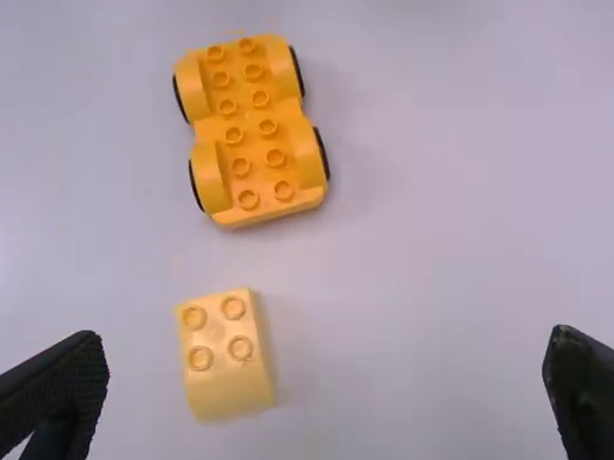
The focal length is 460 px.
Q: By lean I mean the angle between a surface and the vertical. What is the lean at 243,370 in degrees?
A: 79
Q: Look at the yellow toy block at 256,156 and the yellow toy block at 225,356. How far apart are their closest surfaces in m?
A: 0.03
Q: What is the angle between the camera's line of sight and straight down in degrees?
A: 16
